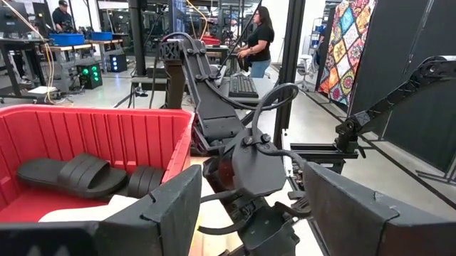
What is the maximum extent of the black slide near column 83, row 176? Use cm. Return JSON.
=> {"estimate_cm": 24.0}
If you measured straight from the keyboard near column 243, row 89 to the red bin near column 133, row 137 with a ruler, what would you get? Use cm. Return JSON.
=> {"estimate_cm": 79.1}
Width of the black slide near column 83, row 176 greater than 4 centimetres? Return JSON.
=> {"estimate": true}
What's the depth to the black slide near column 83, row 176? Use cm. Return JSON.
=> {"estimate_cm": 50.7}
